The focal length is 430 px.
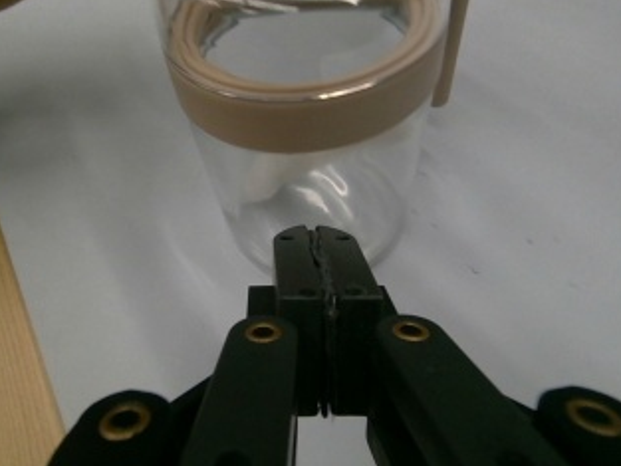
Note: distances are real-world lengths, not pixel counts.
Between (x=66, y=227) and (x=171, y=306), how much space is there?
0.071 m

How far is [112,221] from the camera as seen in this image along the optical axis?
196 mm

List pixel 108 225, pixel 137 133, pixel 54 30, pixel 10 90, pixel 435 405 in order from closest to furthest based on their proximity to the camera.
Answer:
pixel 435 405 < pixel 108 225 < pixel 137 133 < pixel 10 90 < pixel 54 30

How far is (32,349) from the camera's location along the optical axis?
0.534 ft

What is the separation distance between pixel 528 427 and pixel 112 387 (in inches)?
5.77

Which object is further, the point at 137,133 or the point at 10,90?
the point at 10,90

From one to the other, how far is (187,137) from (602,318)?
0.653 feet

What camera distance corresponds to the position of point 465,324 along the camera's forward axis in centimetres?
16.4

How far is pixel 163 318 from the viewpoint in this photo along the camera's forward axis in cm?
16.9

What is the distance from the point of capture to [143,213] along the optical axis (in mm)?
199

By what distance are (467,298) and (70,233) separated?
0.176 meters

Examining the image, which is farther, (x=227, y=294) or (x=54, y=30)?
(x=54, y=30)

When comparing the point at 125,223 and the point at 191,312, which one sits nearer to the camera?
the point at 191,312

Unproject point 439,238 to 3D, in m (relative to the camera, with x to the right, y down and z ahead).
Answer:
(0.053, 0.003, 0.185)

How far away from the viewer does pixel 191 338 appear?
164mm

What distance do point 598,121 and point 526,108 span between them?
32 millimetres

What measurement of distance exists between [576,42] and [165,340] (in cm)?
26.9

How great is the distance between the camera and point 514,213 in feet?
0.627

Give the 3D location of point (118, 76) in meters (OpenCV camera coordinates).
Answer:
(-0.120, -0.098, 0.259)

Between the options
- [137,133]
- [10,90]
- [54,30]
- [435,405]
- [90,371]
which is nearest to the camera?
[435,405]

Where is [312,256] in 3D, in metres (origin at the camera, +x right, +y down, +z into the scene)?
(0.000, 0.005, 0.094)

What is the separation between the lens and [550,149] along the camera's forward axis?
210mm

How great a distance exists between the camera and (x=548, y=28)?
0.262m
